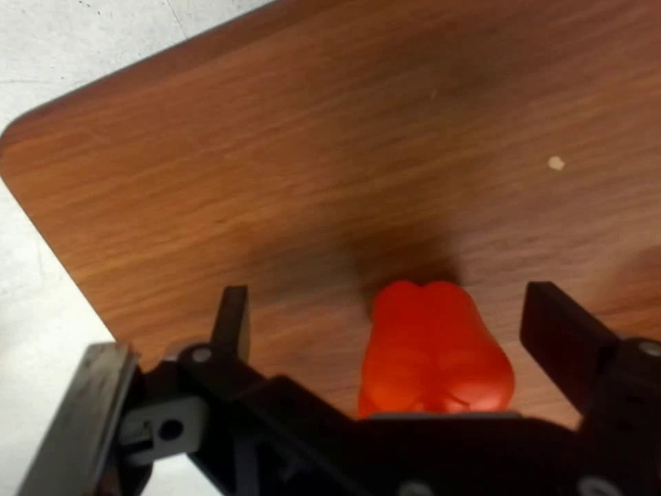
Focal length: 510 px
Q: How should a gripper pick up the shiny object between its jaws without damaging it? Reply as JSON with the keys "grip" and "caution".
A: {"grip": "close the jaws gently and evenly on its opposite sides", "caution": "avoid squeezing hard, as its smooth, rounded surface could slip or be dented"}
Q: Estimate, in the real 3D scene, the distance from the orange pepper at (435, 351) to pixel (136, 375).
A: 94 mm
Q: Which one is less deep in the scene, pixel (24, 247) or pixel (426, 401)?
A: pixel (426, 401)
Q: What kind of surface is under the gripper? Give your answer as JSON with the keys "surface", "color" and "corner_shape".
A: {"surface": "wood-grain board or tabletop", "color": "brown", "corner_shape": "rounded"}
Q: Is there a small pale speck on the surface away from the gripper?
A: Yes, there is a small pale speck toward the right side.
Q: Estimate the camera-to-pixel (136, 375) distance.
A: 106 mm
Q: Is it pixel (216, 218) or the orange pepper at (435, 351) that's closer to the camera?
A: the orange pepper at (435, 351)
